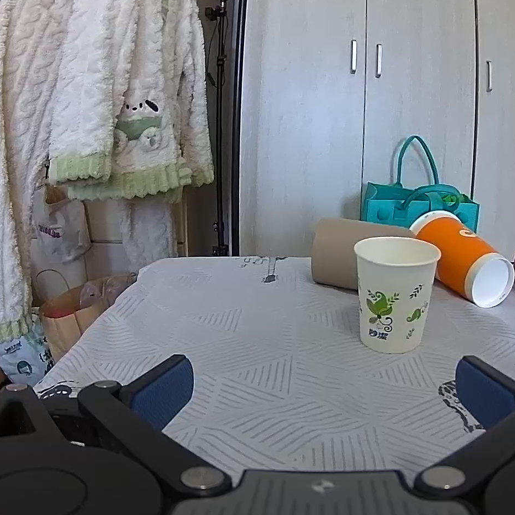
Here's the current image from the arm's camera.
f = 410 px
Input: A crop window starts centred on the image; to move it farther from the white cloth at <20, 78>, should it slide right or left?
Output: right
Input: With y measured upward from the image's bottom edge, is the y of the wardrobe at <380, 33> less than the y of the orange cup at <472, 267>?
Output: no
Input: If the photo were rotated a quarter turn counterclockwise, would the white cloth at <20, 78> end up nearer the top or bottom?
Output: bottom
